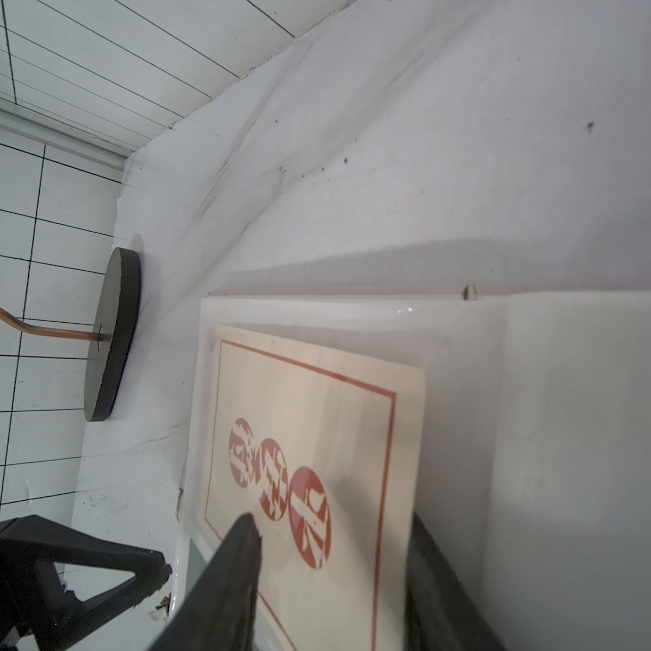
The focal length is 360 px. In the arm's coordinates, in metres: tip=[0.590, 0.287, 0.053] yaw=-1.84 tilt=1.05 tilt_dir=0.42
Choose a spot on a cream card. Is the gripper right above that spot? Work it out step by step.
Cream card: at (314, 412)
Where the gripper would land: (356, 526)
Error right in the picture ~ -0.019 m
Error up in the picture ~ 0.030 m
Picture right, in the arm's axes = (cos(yaw), sin(yaw)) = (cos(-1.84), sin(-1.84)) = (-0.266, -0.964)
Picture up, in the arm's axes = (-sin(yaw), cos(yaw)) = (0.964, -0.266)
Move = error right * picture right + error up * picture up = -0.019 * (-0.266, -0.964) + 0.030 * (0.964, -0.266) = (0.034, 0.010) m
Target = tip + move = (0.590, 0.287) + (0.034, 0.010) = (0.624, 0.297) m
Length of the move = sqrt(0.034**2 + 0.010**2) = 0.035 m
Lined up (within 0.02 m)? 0.035 >= 0.02, so no
